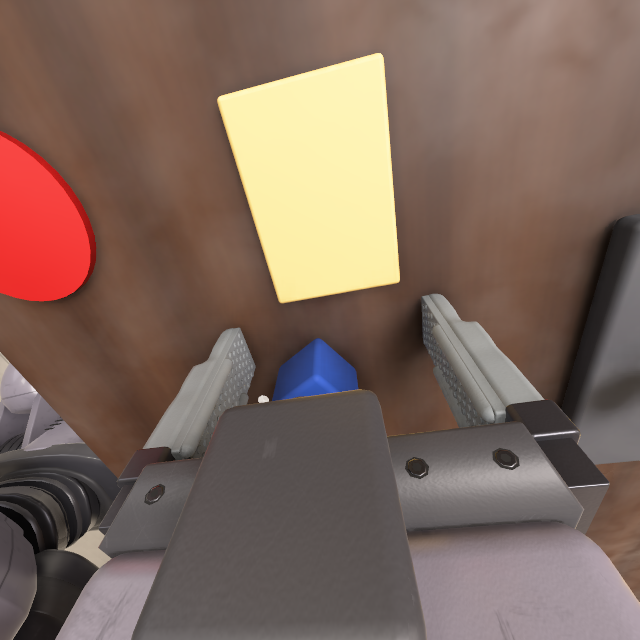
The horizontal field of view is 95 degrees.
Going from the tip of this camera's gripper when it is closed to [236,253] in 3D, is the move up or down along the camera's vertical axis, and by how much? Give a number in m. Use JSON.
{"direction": "up", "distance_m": 0.039}

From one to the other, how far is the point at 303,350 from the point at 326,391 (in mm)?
32

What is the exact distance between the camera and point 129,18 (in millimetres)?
97

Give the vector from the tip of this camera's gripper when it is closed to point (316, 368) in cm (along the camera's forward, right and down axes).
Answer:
(-2.3, -0.8, 1.5)

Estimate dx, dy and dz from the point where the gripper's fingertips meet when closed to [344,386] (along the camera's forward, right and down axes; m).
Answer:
(-0.015, 0.006, 0.025)

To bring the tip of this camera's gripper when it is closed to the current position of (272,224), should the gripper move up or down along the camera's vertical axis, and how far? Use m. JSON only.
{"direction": "up", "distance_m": 0.049}

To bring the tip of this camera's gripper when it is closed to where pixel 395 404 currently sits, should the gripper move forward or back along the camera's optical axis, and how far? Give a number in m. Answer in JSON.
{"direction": "forward", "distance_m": 0.026}

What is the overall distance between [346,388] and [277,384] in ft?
0.12

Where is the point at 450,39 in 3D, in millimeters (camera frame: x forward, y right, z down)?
(98, 44, -94)

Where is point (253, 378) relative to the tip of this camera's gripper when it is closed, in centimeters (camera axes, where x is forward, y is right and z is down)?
(1.7, -4.6, 2.8)

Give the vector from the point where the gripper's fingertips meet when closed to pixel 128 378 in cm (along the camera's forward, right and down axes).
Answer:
(2.0, -12.3, 2.8)

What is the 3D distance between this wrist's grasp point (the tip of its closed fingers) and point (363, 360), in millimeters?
25

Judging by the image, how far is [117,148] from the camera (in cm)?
11.6

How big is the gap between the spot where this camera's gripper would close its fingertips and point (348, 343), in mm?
11

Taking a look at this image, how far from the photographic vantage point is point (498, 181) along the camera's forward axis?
4.68 inches

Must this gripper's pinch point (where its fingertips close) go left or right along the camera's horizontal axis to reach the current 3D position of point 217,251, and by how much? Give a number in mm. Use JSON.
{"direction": "left", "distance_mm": 54}

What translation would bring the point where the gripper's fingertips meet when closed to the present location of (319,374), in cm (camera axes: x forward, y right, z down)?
(-2.6, -0.7, 1.7)

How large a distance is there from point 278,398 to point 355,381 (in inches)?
1.66

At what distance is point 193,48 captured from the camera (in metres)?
0.10

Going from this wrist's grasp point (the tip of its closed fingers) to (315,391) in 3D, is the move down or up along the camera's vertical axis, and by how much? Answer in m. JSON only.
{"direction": "down", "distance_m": 0.025}
